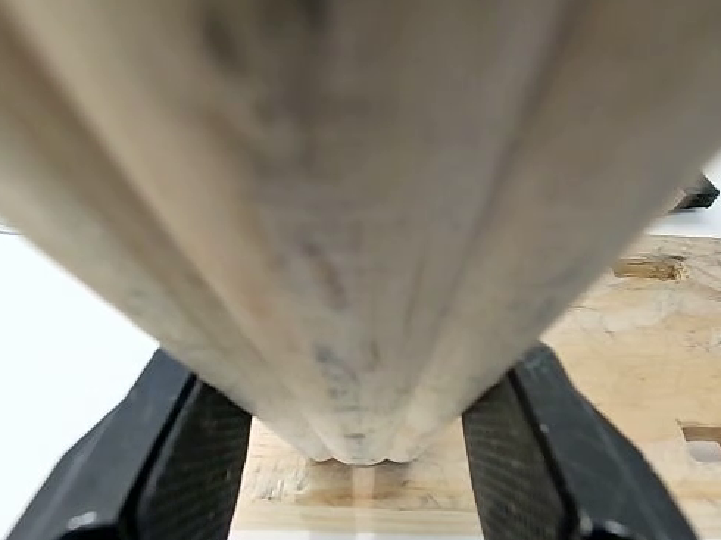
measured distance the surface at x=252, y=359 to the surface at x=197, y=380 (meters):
0.011
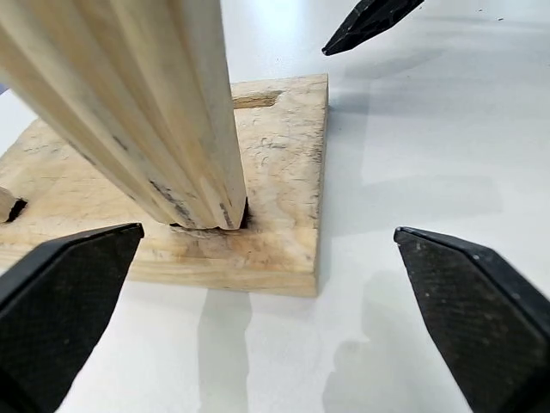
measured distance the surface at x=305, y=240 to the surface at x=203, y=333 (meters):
0.063
